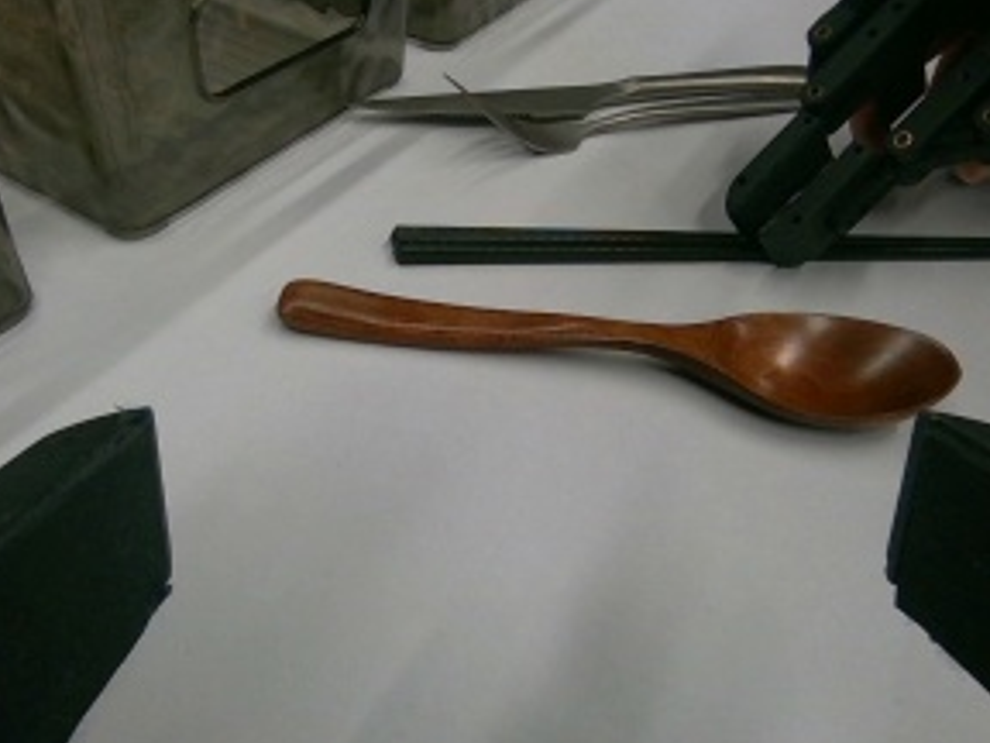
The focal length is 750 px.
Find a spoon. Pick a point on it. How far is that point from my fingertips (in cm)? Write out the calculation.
Where the fingertips would meet: pixel (524, 435), depth ~ 11.4 cm
Spoon: pixel (833, 373), depth ~ 20.8 cm
Forward = object depth - fingertip depth = 20.8 - 11.4 = 9.4 cm
Right of the fingertips ~ 9.4 cm
Down from the fingertips ~ -1.1 cm
Distance = sqrt(forward**2 + right**2 + down**2) = sqrt(9.4**2 + 9.4**2 + (-1.1)**2) = 13.3 cm
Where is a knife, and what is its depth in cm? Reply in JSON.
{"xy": [747, 84], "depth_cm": 33.2}
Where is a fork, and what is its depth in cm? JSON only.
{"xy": [548, 135], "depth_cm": 29.0}
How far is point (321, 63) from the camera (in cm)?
26.2
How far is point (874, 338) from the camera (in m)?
0.209
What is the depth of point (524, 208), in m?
0.262
